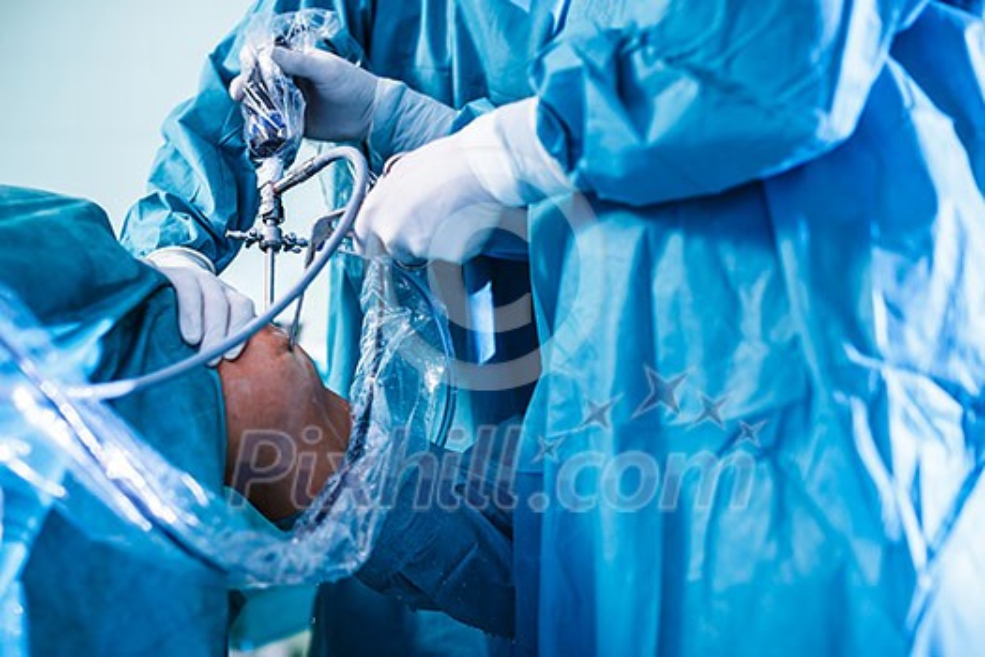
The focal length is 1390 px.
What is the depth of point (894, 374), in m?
0.880
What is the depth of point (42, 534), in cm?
83.5
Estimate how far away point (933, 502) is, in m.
0.877
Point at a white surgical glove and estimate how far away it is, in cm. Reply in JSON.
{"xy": [357, 102], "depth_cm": 124.0}
